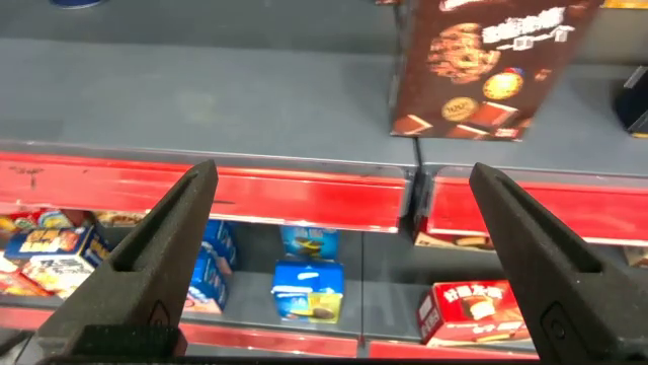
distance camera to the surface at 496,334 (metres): 0.469
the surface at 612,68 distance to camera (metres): 0.283
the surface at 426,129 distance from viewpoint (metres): 0.223
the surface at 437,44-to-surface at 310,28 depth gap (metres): 0.157
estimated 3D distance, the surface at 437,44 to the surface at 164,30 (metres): 0.281
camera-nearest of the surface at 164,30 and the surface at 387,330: surface at 164,30
